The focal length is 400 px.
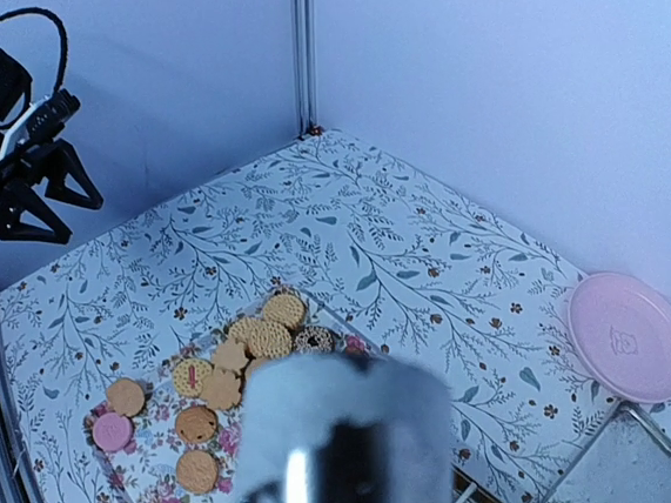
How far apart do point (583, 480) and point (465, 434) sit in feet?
0.45

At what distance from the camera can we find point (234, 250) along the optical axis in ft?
1.76

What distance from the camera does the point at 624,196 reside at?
16.67 inches

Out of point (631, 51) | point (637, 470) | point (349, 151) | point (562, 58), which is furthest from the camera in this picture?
point (349, 151)

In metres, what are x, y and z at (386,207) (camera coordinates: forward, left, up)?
(0.606, -0.077, 0.067)

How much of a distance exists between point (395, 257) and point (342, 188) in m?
0.17

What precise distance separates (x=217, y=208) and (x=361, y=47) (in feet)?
1.21

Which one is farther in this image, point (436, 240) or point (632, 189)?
point (436, 240)

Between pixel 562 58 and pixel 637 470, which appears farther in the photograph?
pixel 562 58

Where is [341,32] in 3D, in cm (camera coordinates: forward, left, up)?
(65.0, -1.2, 39.5)

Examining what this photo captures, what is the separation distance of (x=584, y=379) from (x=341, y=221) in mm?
391

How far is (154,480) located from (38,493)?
15.0 centimetres

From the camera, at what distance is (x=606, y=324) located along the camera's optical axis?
1.402ft

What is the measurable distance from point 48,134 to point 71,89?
0.26 m

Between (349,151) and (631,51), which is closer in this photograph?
(631,51)

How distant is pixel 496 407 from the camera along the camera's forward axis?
37.0cm

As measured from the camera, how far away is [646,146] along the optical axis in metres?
0.37

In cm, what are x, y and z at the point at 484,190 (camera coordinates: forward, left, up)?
(60.1, -23.7, 9.6)

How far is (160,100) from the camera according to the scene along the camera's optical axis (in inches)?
23.21

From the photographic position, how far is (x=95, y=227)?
24.30 inches

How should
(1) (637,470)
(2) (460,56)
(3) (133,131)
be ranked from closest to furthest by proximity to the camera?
(1) (637,470) < (2) (460,56) < (3) (133,131)

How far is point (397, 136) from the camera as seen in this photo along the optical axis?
2.249 feet

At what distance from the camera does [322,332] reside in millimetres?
419
